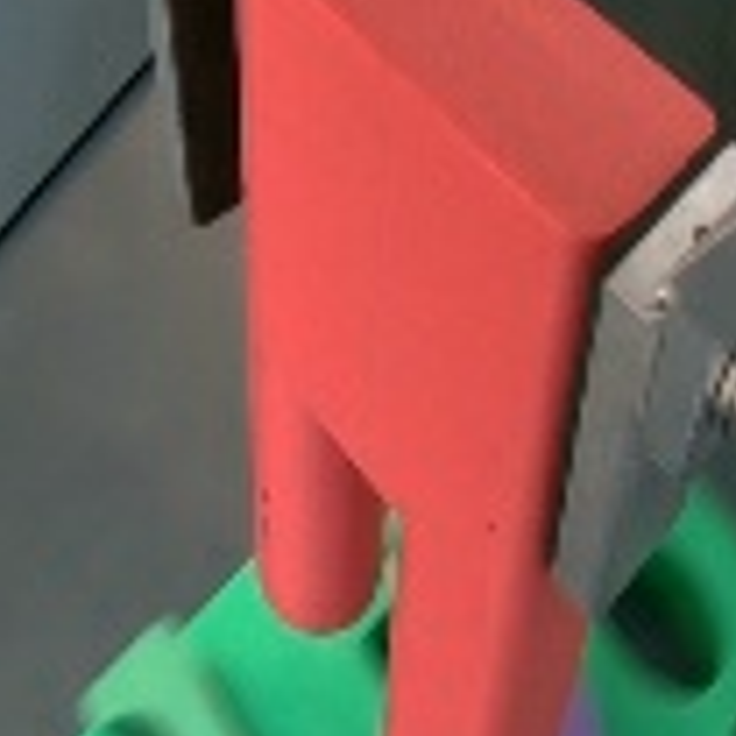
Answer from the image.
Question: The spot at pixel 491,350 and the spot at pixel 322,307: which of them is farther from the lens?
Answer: The spot at pixel 322,307

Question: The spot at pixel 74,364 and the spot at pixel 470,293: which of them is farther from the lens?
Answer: The spot at pixel 74,364

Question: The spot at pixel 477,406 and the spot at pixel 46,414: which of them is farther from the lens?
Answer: The spot at pixel 46,414

